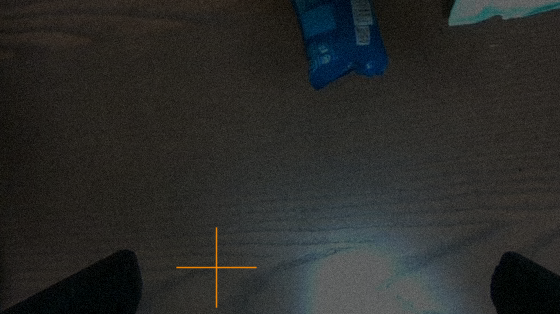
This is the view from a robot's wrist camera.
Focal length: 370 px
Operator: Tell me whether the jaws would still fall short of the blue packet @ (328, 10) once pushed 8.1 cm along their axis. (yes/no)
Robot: yes
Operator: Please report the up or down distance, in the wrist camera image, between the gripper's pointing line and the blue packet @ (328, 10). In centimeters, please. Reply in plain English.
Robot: According to the wrist camera, the blue packet @ (328, 10) sits relative to the claw's center line at 4.4 cm up.
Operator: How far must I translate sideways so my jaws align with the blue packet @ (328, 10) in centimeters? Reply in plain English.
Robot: The lateral move that lines the hand up with the blue packet @ (328, 10) is 1.0 cm right.
